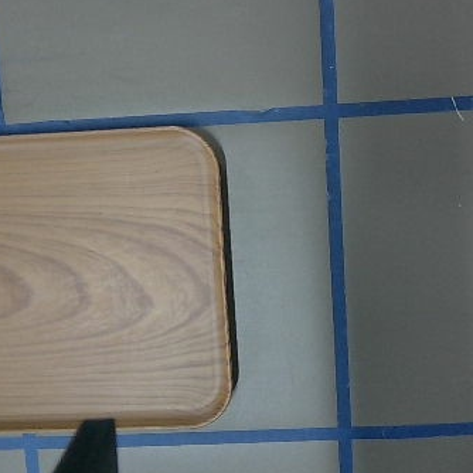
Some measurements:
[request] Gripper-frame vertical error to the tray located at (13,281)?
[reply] Down: 4.3 centimeters.
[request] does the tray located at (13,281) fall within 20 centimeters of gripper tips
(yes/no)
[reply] No.
